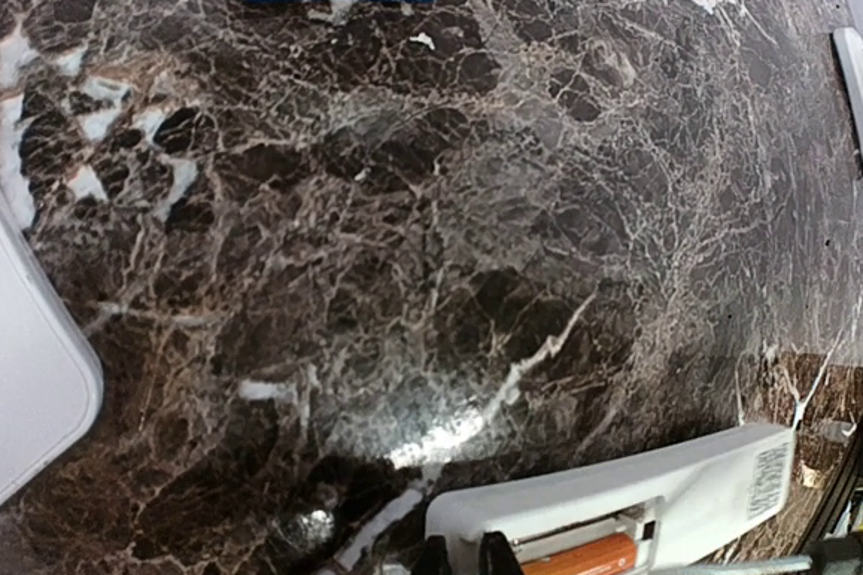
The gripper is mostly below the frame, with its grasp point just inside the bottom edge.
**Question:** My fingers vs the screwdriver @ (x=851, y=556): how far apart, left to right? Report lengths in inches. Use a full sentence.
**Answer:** The lateral shift required before the jaws line up with the screwdriver @ (x=851, y=556) is 3.9in to the right.

